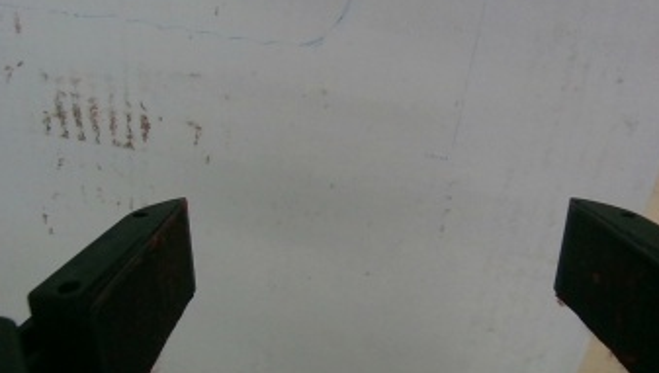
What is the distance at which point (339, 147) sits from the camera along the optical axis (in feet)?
0.858

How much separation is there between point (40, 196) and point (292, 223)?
0.580 ft

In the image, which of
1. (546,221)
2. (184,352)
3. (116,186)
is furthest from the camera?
(184,352)

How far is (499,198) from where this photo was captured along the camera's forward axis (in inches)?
10.21

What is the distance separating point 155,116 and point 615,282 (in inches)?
10.16

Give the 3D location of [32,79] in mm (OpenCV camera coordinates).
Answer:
(-188, -68, 270)

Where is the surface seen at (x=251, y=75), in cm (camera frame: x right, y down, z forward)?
(-4.6, -6.6, 25.5)

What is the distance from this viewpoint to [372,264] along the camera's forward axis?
0.281 metres

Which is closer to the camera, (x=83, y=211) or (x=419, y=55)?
(x=419, y=55)

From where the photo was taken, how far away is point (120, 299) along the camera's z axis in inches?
2.62

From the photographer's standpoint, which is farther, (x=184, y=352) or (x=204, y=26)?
(x=184, y=352)

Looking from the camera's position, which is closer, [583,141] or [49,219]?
[583,141]

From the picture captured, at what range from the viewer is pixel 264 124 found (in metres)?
0.262

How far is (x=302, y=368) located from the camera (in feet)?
1.022

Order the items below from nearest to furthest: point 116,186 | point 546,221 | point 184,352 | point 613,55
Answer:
point 613,55, point 546,221, point 116,186, point 184,352

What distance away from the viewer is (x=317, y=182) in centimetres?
26.9

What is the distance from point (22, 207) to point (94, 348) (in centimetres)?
29.8

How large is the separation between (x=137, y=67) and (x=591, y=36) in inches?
10.29

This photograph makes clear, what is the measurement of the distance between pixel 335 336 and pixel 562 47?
23.2cm

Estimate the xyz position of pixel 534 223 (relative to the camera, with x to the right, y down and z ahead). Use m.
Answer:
(0.128, 0.023, 0.261)

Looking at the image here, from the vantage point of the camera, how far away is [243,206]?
0.279 meters

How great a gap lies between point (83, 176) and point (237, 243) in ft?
0.369

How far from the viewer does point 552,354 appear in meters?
0.285
